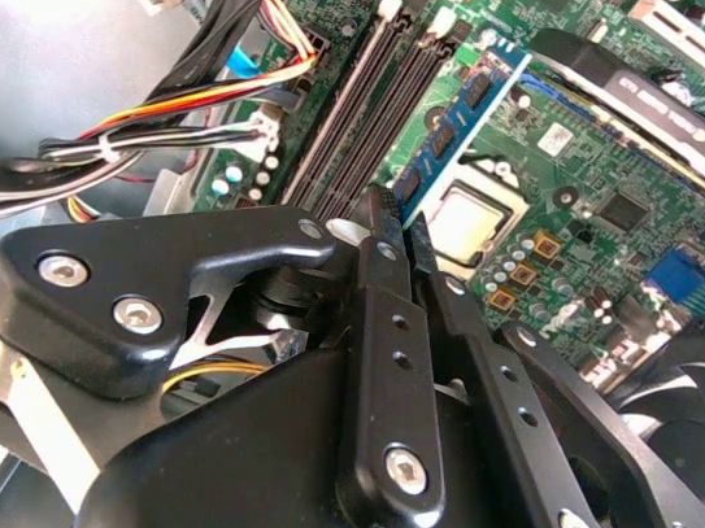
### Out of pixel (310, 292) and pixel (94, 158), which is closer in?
Pixel (310, 292).

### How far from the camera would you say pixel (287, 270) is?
11.3 centimeters.

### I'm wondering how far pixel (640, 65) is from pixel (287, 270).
19.3 centimeters.

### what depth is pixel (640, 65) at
21.7 centimeters.

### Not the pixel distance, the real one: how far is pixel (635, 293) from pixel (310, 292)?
22.7 centimeters.

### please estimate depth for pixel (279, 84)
20.0 centimeters.

